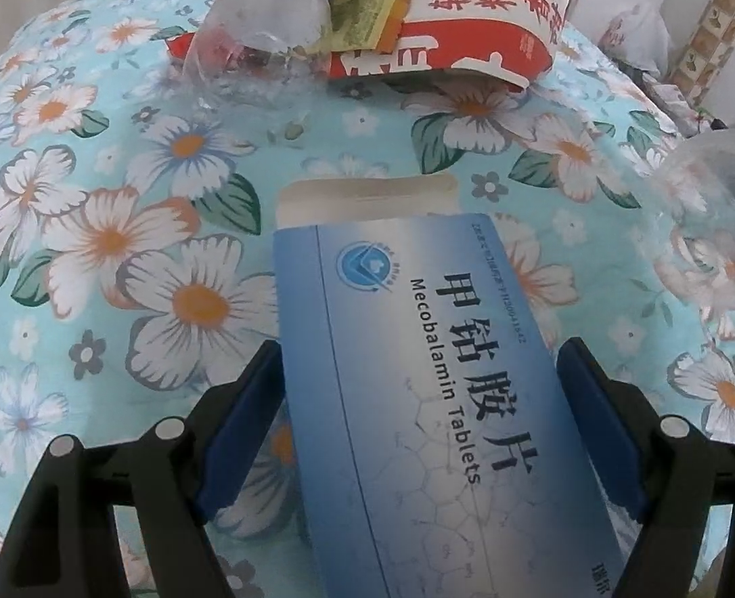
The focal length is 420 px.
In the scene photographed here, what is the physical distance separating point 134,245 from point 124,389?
5.9 cm

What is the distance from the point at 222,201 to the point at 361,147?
2.75 inches

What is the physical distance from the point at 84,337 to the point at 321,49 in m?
0.18

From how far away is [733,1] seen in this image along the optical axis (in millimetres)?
659

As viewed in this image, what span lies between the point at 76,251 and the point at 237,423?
4.72 inches

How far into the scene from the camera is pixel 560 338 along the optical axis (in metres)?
0.15

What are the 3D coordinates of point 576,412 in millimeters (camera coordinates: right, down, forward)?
(52, 30, 93)

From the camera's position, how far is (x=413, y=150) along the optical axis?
0.615 ft

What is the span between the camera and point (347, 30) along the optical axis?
185mm

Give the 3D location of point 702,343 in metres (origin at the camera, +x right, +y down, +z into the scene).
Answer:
(0.158, 0.028, 0.152)

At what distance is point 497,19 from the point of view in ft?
0.52

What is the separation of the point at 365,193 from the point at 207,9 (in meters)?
0.26

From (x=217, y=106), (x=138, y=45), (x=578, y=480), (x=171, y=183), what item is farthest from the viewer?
(x=138, y=45)

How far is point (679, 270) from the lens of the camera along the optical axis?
171 mm

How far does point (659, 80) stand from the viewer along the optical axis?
1048 mm

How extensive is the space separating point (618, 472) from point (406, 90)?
8.24 inches

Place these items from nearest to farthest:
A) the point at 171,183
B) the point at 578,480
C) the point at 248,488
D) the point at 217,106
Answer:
the point at 578,480 → the point at 248,488 → the point at 171,183 → the point at 217,106

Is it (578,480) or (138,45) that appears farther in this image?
(138,45)

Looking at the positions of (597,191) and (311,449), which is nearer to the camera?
(311,449)

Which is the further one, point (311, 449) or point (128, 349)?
point (128, 349)

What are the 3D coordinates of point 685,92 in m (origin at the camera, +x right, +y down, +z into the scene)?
(1.117, -0.704, 1.018)

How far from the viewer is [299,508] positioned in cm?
11.4

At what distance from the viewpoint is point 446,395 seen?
9.7 centimetres
